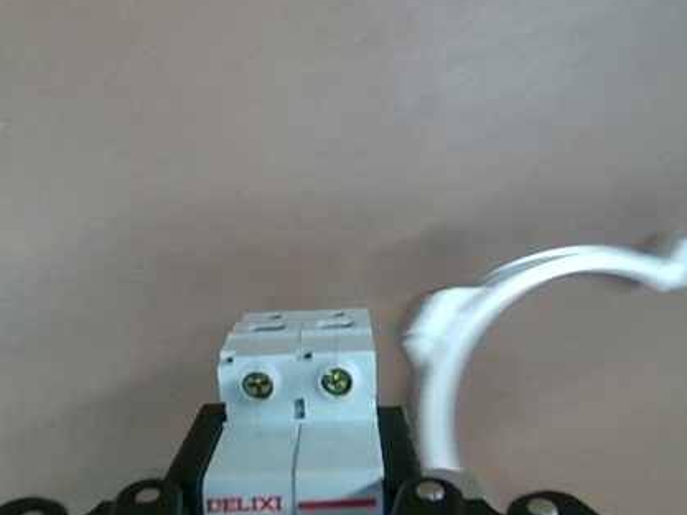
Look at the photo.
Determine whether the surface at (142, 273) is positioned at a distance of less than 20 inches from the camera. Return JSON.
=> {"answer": true}
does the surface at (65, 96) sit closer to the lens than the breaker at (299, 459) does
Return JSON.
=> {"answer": false}
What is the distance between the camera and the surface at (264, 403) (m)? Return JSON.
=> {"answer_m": 0.148}
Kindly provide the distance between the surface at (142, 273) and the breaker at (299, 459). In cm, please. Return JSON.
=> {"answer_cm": 13.3}
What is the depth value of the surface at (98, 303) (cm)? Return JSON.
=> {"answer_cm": 24.4}
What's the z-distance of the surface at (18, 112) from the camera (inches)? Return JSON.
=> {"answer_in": 9.2}
